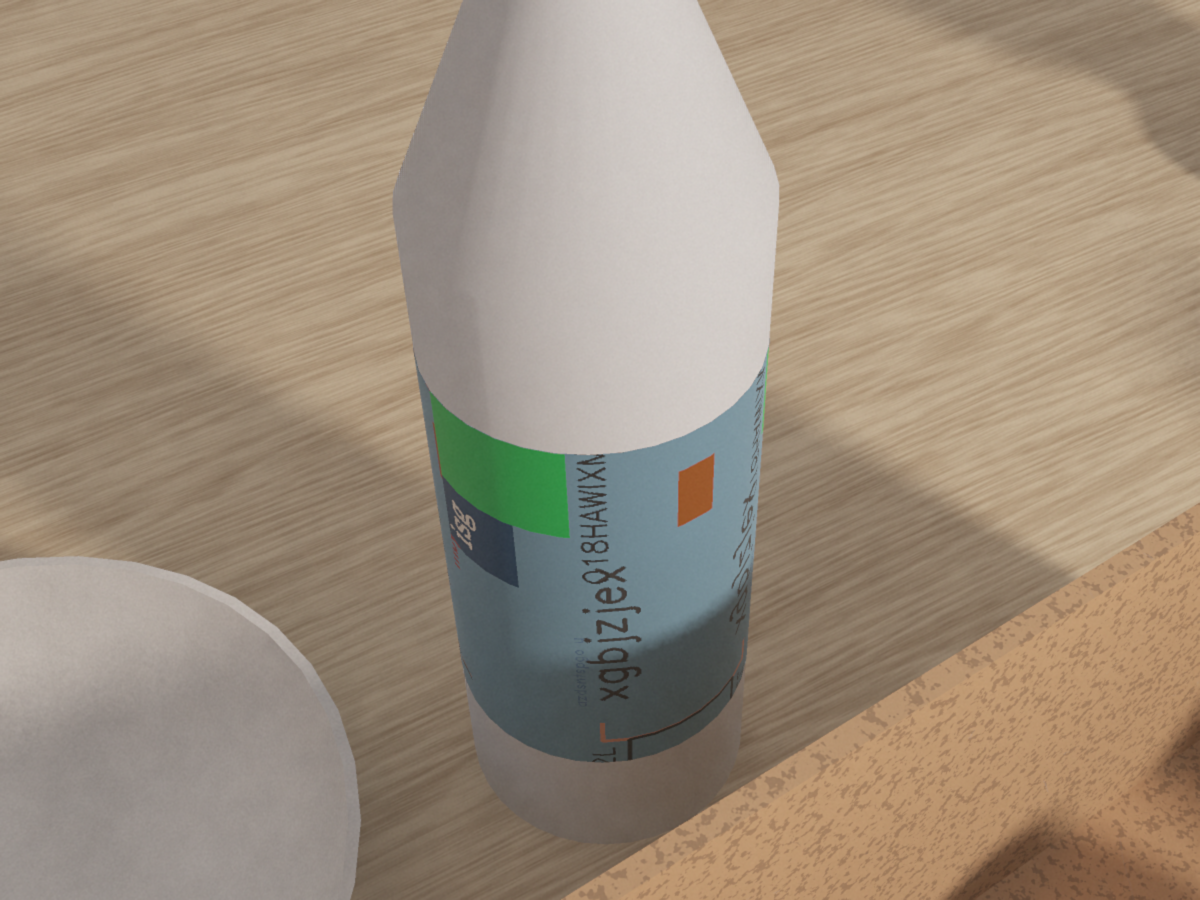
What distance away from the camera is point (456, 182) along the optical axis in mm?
269

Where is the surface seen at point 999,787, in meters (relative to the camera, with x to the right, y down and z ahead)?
(0.091, 0.077, 0.342)

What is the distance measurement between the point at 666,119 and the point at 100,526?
0.974ft

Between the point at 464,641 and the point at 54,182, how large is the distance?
351mm

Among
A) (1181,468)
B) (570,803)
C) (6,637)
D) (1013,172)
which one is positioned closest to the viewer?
(570,803)

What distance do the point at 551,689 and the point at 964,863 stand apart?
10.8cm

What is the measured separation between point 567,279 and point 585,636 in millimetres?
101

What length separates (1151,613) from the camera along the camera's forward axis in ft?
1.08

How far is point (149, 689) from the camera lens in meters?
0.42

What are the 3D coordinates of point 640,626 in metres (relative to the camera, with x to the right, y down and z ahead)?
(0.009, 0.039, 0.336)

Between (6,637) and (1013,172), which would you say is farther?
(1013,172)

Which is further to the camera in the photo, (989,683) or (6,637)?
(6,637)

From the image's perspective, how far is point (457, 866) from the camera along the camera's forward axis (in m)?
0.40

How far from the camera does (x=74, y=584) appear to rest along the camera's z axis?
0.42 metres

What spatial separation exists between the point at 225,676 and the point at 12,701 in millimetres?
64

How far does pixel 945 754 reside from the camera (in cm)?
31.0

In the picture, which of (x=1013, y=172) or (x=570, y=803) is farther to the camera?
(x=1013, y=172)

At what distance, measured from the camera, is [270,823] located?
0.39 m

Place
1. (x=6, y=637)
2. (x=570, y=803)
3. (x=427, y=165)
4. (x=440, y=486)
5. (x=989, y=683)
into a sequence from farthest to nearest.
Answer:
(x=6, y=637)
(x=570, y=803)
(x=440, y=486)
(x=989, y=683)
(x=427, y=165)

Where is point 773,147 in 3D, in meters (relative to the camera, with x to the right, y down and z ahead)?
(0.072, -0.126, 0.625)

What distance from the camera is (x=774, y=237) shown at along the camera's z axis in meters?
0.29

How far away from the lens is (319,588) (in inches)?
18.35

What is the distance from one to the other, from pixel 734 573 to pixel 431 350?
95 millimetres
